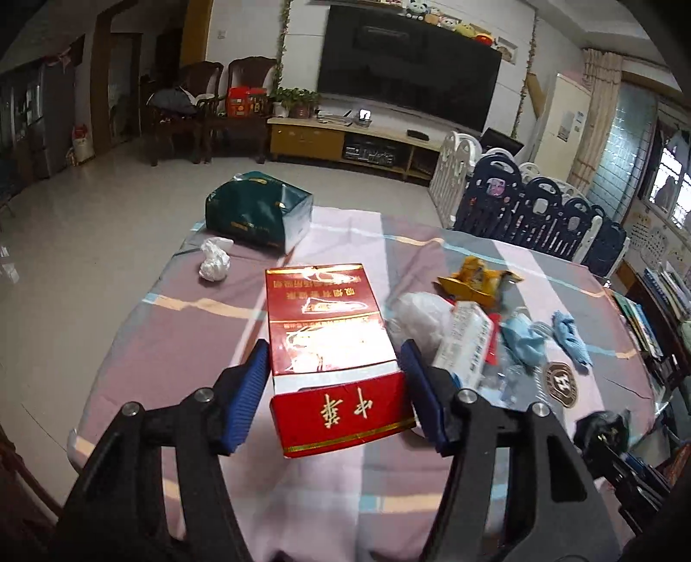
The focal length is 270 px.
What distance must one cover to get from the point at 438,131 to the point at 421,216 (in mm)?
1182

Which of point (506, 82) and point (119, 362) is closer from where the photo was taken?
point (119, 362)

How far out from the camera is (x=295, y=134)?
77.10 inches

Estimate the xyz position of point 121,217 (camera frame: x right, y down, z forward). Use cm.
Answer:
(-143.3, -40.5, 132.5)

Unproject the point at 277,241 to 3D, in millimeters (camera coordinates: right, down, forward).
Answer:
(-81, -52, 368)

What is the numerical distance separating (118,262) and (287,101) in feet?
5.829

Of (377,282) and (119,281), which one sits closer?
(377,282)

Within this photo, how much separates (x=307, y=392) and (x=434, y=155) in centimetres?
241.0

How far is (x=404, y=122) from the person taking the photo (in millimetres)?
2171

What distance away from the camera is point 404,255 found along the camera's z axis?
426 mm

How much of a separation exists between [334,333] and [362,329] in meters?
0.013

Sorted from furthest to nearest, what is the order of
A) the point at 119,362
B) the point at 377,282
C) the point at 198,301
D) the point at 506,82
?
the point at 506,82, the point at 377,282, the point at 198,301, the point at 119,362

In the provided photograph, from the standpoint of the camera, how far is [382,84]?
1939 mm

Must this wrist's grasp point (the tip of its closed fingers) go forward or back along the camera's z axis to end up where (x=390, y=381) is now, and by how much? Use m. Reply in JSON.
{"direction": "back", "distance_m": 0.035}

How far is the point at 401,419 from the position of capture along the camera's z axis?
9.1cm

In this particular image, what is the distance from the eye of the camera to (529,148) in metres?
2.022

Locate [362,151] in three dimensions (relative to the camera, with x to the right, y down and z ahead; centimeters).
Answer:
(23.2, -106.6, 206.6)

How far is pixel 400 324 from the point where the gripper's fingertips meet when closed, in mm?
153

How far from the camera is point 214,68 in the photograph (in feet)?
6.048

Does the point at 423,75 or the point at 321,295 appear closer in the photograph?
the point at 321,295

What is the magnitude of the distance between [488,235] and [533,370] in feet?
4.805

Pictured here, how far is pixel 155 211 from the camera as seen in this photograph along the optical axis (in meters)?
1.414

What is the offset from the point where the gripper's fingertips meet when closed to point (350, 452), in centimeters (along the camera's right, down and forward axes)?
(1.4, 11.2, 5.9)

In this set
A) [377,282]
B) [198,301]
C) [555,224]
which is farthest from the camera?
[555,224]

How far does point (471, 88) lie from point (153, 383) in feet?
9.548

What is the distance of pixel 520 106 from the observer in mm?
1822

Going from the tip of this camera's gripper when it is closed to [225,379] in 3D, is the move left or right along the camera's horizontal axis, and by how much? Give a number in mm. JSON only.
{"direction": "left", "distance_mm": 37}
